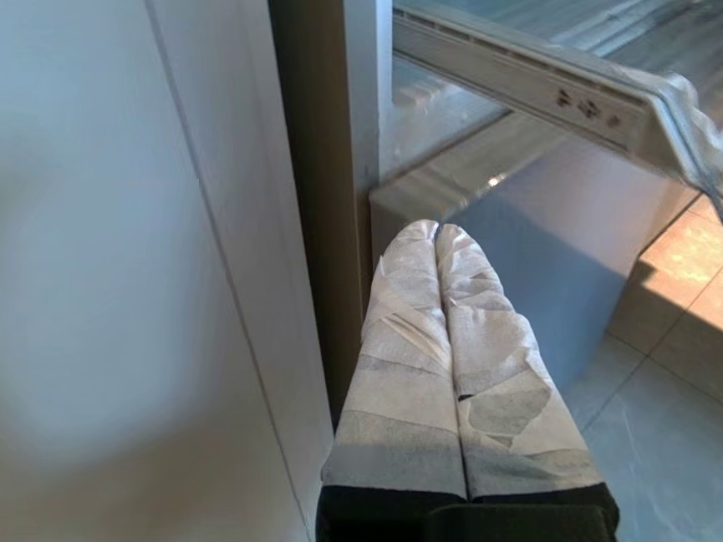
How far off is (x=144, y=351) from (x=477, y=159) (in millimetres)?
283

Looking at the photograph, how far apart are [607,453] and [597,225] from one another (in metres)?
0.605

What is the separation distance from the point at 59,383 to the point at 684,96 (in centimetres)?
38.9

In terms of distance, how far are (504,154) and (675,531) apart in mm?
888

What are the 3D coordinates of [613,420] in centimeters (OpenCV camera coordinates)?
(52.0, 31.1, 111.9)

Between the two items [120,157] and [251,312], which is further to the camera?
[251,312]

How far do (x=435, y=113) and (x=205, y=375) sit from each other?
0.887ft

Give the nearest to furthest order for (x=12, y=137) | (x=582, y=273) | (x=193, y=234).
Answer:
(x=12, y=137) → (x=193, y=234) → (x=582, y=273)

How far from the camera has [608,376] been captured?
3.917 ft

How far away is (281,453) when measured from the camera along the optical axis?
57.4cm

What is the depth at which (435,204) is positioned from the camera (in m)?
0.397

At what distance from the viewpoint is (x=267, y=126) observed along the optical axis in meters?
0.339

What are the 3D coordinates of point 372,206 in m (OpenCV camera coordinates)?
(0.006, -0.048, 0.406)

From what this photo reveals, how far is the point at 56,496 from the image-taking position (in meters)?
0.379

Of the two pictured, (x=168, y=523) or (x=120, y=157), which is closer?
(x=120, y=157)

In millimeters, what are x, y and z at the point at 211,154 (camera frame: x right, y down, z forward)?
(-88, -67, 319)

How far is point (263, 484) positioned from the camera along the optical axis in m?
0.583

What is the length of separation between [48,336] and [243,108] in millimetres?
167

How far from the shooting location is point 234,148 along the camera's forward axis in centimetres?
32.9

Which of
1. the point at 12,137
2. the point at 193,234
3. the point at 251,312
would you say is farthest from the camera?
the point at 251,312

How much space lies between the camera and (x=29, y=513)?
1.215 ft

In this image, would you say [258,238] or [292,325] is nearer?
[258,238]

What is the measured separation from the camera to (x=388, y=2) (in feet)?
1.094
